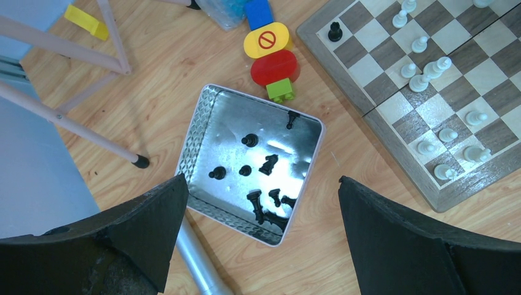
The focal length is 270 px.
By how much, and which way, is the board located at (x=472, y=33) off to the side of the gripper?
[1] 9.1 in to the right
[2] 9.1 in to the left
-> [1] 9.1 in to the right
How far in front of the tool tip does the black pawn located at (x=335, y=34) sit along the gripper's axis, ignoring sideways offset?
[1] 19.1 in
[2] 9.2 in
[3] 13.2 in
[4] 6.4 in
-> [2] 9.2 in
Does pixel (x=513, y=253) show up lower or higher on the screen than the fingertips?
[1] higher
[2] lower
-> [2] lower
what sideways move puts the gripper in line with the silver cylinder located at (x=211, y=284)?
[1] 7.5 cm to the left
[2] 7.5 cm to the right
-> [1] 7.5 cm to the left
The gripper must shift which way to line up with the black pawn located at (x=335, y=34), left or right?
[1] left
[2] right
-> [2] right
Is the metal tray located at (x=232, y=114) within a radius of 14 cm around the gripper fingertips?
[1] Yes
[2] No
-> [2] No
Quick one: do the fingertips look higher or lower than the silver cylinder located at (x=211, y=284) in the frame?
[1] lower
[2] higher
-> [2] higher
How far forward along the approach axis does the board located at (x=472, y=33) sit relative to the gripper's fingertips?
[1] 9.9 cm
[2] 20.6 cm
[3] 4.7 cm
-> [2] 20.6 cm
